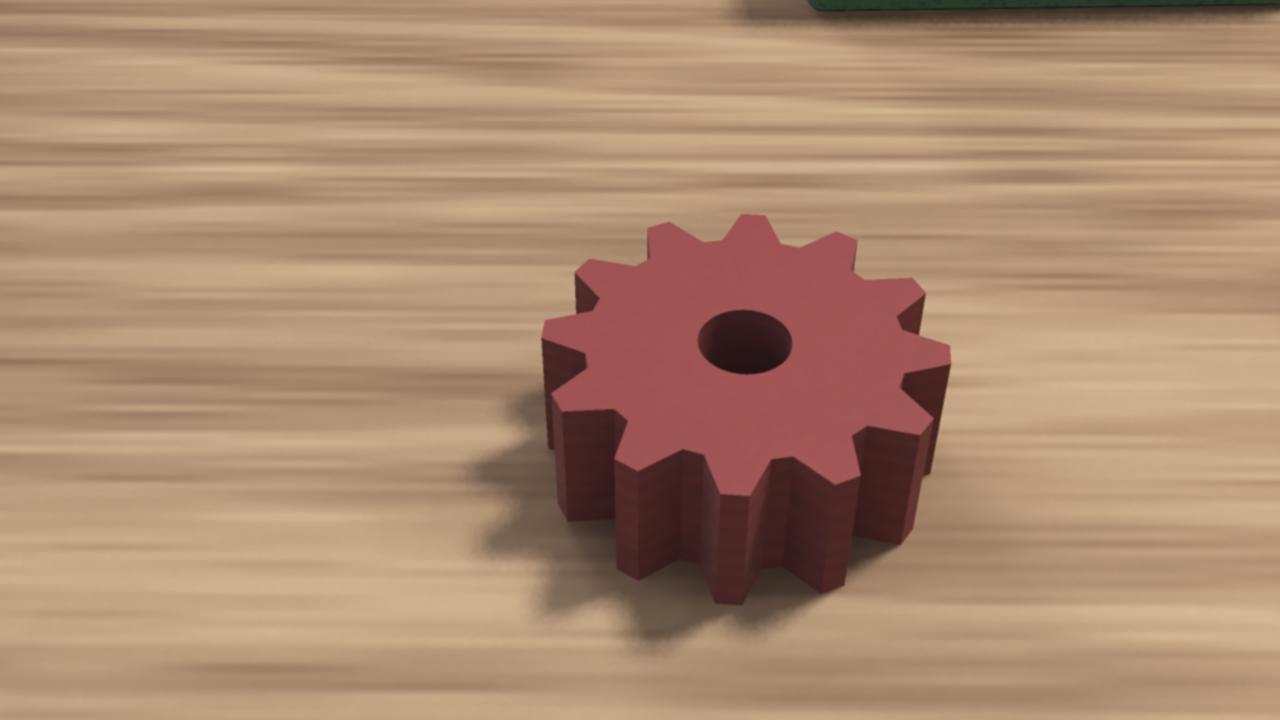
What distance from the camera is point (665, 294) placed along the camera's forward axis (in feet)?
0.704

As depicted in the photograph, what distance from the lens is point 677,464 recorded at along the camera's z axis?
0.195 meters

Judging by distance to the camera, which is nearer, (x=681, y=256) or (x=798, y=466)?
(x=798, y=466)

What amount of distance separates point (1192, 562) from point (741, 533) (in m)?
0.063

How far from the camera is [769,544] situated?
0.204 m

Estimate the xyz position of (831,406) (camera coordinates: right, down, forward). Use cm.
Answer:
(2.4, 0.6, 19.9)

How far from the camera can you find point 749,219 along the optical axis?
0.743 feet

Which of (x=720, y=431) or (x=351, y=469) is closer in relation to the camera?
(x=720, y=431)

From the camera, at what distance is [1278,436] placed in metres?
0.225

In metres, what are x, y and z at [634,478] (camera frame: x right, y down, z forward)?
(-0.001, 0.015, 0.193)

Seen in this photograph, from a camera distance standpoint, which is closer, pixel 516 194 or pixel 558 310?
pixel 558 310

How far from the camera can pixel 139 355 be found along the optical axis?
0.237m

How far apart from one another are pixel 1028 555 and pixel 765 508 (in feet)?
0.126

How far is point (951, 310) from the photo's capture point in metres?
0.245

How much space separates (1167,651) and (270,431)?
0.126 metres

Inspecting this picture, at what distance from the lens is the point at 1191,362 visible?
0.236m

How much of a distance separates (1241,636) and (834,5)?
154 millimetres
